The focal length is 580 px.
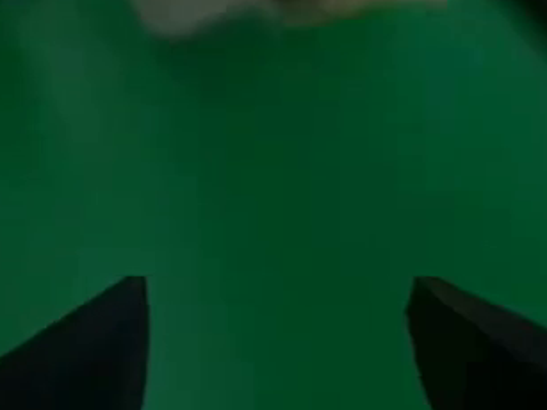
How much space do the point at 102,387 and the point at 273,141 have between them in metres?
0.255

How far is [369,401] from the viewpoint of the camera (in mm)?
260

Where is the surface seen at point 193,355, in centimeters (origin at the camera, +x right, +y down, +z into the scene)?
(-3.8, 7.1, 27.4)

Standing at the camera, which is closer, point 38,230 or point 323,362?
point 323,362

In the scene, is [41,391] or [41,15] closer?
[41,391]

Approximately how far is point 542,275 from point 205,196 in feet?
0.555

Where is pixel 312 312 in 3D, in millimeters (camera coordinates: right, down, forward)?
(18, 51, 279)

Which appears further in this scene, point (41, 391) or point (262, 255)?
point (262, 255)

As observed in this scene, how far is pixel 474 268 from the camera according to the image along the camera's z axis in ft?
0.930

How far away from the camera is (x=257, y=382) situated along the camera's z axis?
26.7 cm

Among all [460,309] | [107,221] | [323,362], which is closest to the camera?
[460,309]

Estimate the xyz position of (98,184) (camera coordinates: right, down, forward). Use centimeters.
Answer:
(-9.8, -1.2, 31.9)

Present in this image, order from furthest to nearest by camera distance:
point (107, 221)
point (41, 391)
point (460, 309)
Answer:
point (107, 221), point (460, 309), point (41, 391)

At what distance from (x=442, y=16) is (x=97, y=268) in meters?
0.248

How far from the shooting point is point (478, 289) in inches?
10.99

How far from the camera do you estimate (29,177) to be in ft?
1.065

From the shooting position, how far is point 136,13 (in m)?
0.374

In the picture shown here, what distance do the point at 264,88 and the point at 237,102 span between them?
0.018 metres

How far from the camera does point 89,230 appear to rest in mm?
307

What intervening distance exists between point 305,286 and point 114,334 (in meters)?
0.210

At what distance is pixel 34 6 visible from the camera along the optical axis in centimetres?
38.4

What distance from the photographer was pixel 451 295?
99 millimetres

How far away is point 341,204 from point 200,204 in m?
0.074
